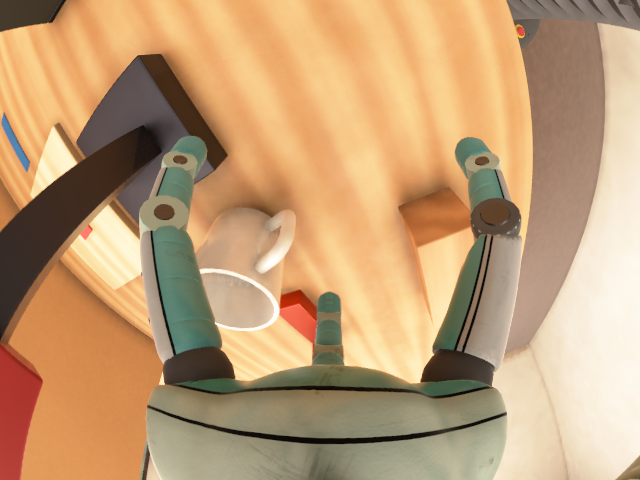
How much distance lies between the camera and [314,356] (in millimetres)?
130

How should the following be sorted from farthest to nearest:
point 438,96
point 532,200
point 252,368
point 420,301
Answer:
point 532,200 > point 252,368 > point 420,301 > point 438,96

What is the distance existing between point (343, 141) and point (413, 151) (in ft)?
0.213

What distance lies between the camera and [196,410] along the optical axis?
0.032 m

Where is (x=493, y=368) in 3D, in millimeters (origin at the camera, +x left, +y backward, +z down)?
(-44, -44, 32)

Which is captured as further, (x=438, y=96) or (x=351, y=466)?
(x=438, y=96)

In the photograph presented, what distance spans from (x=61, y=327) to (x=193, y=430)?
0.548 meters

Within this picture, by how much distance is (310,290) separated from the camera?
323 mm

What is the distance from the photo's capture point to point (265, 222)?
229mm

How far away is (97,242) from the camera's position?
0.252 m

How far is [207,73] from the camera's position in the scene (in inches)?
6.00

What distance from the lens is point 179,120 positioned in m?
0.146

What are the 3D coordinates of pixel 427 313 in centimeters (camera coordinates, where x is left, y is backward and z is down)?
(-18.0, -37.0, 12.3)

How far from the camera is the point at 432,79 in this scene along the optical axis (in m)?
0.157

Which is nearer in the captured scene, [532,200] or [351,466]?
[351,466]

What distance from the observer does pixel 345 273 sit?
301mm

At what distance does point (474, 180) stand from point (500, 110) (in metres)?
0.172

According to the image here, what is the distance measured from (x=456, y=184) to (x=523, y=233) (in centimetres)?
16.0

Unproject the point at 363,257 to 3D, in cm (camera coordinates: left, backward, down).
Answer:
(-5.1, -28.4, 2.1)

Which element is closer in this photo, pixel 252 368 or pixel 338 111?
pixel 338 111

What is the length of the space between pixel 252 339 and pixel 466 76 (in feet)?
1.623

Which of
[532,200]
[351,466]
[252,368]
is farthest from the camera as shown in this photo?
[532,200]

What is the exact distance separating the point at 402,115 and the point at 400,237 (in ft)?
0.442
